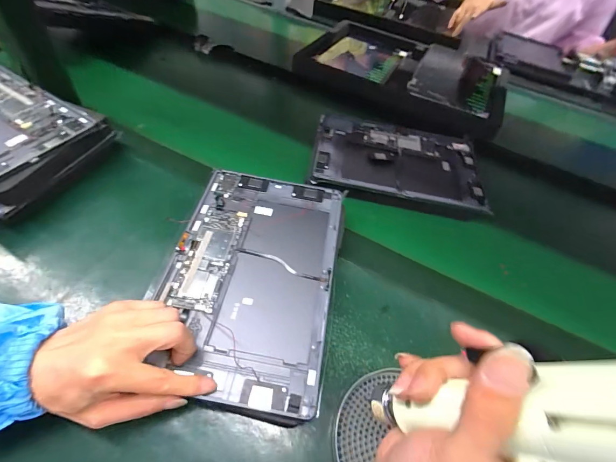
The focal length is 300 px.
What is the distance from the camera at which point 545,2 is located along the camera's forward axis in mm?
909

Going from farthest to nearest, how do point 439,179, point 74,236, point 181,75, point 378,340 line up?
point 181,75
point 439,179
point 74,236
point 378,340

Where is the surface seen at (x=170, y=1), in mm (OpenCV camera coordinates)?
(-381, -637, 848)

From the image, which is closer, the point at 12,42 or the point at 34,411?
the point at 34,411

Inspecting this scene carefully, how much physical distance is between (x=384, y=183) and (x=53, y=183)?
419mm

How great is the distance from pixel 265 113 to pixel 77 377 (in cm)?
65.1

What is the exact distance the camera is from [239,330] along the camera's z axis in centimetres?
28.5

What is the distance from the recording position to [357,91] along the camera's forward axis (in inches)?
25.03

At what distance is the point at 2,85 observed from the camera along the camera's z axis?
0.406m

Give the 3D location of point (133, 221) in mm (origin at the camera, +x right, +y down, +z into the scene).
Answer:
(-215, -12, 375)

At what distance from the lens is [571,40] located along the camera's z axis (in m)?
1.015

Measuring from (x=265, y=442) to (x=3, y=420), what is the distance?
0.618ft

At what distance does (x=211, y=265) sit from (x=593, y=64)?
108.2 centimetres

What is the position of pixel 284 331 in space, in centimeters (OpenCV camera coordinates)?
(-2.2, 9.5, 28.8)

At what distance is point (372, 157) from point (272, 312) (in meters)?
0.291

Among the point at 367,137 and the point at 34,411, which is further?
the point at 367,137

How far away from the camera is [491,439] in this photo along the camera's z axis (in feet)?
0.412

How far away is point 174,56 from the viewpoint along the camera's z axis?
0.662 meters

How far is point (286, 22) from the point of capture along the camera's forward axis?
864 mm

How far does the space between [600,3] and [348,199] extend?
1131mm

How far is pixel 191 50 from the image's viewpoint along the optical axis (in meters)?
0.663

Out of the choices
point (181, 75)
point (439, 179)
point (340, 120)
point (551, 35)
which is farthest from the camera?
point (551, 35)

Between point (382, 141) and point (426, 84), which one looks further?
point (426, 84)
